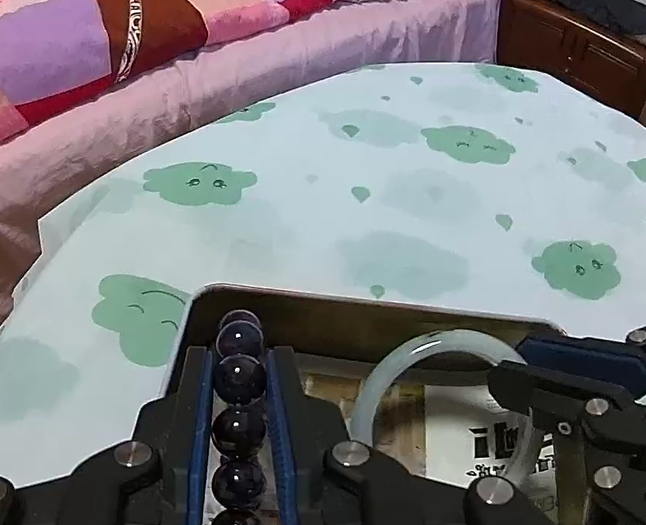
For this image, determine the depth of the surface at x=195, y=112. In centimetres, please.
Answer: It's about 68.6 centimetres away.
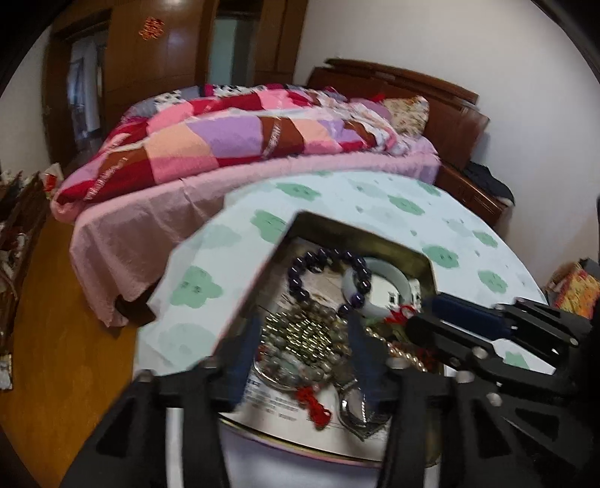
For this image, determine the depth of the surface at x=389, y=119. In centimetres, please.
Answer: It's about 125.8 centimetres away.
